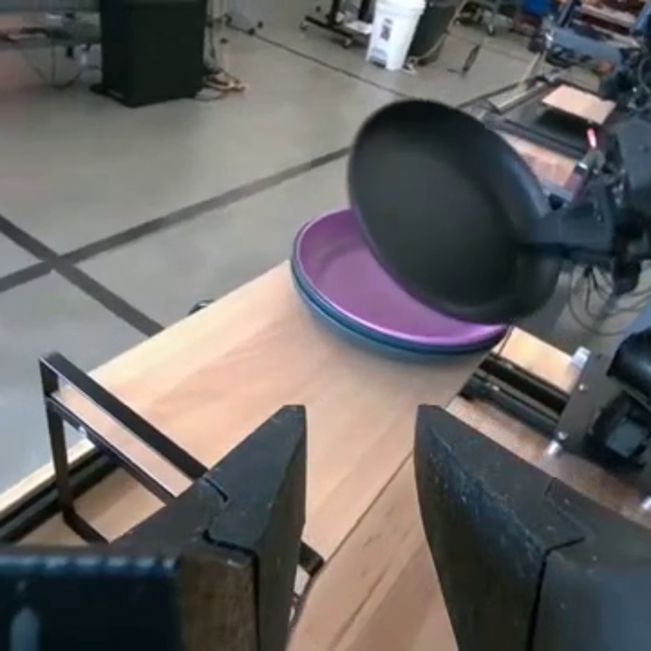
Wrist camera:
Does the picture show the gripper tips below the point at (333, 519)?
No.
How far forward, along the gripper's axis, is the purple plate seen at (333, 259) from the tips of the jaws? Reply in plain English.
It's 42.2 cm.
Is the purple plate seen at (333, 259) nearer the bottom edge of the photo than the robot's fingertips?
No.
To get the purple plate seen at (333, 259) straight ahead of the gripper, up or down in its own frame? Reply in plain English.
It's down in the gripper's frame.
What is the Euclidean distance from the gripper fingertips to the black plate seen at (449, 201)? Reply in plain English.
Distance is 41.4 cm.
